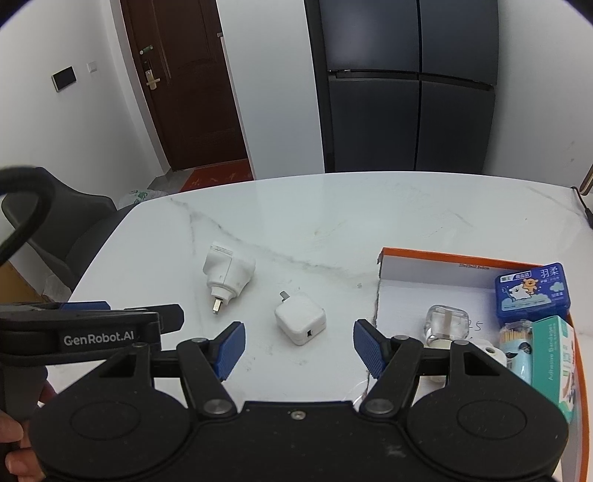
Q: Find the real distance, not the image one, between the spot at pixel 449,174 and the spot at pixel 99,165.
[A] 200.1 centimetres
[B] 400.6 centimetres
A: A
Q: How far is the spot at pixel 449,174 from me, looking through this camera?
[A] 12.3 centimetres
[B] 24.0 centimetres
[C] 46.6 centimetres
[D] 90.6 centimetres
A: C
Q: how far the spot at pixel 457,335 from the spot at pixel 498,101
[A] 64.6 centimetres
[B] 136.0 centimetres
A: B
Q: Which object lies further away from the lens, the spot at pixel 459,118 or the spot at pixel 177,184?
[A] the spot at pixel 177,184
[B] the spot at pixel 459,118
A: A
